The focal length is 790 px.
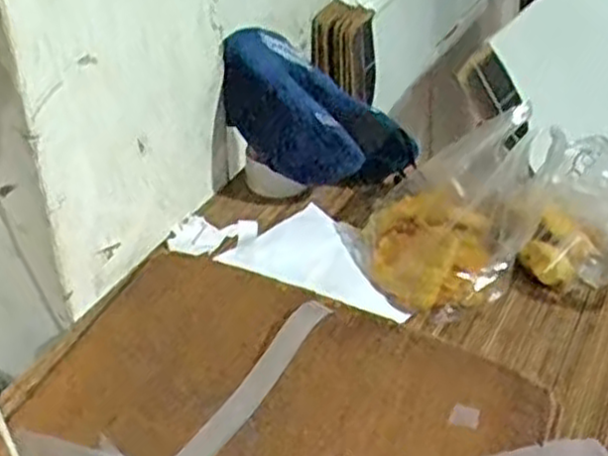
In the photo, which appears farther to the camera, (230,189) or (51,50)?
(230,189)

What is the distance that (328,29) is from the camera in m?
1.49

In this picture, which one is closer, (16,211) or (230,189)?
(16,211)

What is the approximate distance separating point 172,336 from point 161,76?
28.0 centimetres

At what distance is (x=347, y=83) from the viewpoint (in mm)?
1533

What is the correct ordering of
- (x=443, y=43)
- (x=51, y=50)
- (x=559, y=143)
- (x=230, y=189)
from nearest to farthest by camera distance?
(x=51, y=50), (x=559, y=143), (x=230, y=189), (x=443, y=43)

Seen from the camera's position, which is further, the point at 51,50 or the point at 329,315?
the point at 329,315

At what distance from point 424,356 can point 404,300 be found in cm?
10.1

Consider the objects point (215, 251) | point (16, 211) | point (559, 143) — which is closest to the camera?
point (16, 211)

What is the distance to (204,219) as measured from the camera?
0.98 m

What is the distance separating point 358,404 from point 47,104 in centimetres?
39.5

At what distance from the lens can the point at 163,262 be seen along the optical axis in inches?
34.74

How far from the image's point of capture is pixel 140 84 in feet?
2.69

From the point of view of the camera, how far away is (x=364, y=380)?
2.474 ft

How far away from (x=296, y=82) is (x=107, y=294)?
34.0 centimetres

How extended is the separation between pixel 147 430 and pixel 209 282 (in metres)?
0.20

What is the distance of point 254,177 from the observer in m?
1.02

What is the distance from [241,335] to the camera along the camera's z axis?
2.626 ft

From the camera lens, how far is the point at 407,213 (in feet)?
2.93

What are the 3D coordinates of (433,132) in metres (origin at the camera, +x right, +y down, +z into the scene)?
(0.319, -0.235, 1.947)

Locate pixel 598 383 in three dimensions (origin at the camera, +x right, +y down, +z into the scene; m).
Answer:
(0.293, 0.155, 0.795)

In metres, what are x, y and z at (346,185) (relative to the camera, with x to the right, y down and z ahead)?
(0.057, -0.056, 1.054)

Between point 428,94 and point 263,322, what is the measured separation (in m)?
1.24
